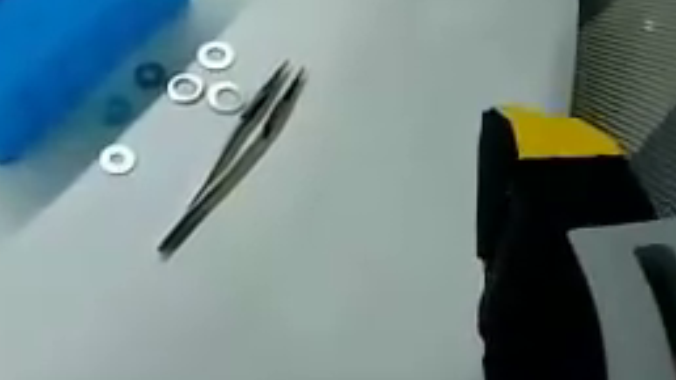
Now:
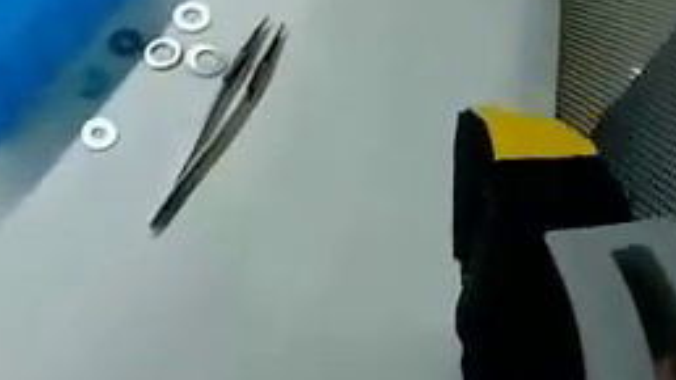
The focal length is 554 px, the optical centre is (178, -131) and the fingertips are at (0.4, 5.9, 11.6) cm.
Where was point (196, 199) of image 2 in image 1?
[206, 227]
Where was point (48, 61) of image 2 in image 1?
[74, 87]
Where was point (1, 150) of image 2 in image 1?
[22, 167]
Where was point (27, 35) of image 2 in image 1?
[55, 61]
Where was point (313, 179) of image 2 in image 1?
[323, 216]
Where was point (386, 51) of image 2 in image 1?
[405, 99]
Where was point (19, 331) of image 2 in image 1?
[24, 339]
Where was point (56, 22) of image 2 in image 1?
[84, 51]
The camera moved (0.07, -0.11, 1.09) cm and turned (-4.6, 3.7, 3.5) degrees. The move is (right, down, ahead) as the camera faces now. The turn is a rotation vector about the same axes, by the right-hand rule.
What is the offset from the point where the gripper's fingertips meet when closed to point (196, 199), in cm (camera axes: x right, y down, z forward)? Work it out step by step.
Match in image 1: (206, 227)
Lens distortion: too large to triangulate
Estimated depth ≈ 19.4 cm
Right of the camera ≈ 0.7 cm
Down from the camera ≈ 13.2 cm
Offset = (right, down, depth) - fingertips = (0.7, 13.2, 19.4) - (0.4, 5.9, 11.6) = (0.3, 7.3, 7.8) cm
Between the fingers? no
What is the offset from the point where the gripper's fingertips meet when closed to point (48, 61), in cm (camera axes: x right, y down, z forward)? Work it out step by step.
Match in image 1: (74, 87)
Lens distortion: too large to triangulate
Estimated depth ≈ 23.7 cm
Right of the camera ≈ -5.9 cm
Down from the camera ≈ 8.8 cm
Offset = (right, down, depth) - fingertips = (-5.9, 8.8, 23.7) - (0.4, 5.9, 11.6) = (-6.3, 2.9, 12.1) cm
Between the fingers? no
